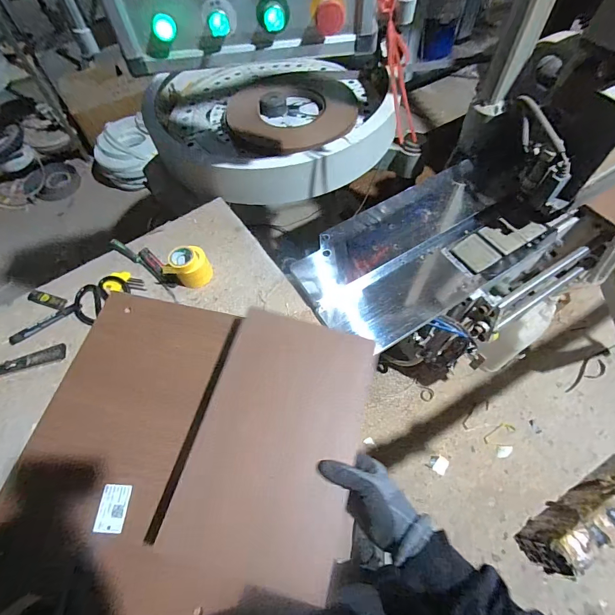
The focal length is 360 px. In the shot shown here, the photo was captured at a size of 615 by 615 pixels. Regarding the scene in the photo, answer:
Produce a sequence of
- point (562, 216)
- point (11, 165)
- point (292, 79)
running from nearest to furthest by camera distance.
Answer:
1. point (562, 216)
2. point (292, 79)
3. point (11, 165)

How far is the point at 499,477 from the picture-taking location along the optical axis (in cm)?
138.5

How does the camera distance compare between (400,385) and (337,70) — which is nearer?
(337,70)

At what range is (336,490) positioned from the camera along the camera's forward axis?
1.589 feet

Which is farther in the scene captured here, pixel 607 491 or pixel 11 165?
pixel 11 165

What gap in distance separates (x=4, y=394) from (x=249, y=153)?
706mm

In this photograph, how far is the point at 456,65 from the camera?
231.8cm

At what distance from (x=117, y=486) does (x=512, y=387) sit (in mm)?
1551

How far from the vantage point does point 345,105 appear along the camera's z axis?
3.065 feet

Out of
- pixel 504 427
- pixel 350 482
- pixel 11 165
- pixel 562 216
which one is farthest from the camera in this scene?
pixel 11 165

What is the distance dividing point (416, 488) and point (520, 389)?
0.625 meters

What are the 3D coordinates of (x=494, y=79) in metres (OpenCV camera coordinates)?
(0.369, -0.449, 0.705)

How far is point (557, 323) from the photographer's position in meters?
1.667

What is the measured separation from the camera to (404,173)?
967 mm

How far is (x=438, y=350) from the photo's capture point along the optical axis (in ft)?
3.130

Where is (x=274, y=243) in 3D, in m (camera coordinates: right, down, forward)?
(-0.183, -0.353, 1.975)

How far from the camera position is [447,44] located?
7.449 ft

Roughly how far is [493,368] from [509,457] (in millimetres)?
485

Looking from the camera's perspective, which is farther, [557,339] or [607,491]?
[557,339]

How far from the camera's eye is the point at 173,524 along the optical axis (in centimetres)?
46.6

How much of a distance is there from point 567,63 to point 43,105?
8.253 ft

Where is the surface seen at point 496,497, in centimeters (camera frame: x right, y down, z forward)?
(71.4, 71.6, 134.9)

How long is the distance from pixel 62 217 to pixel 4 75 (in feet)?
2.359
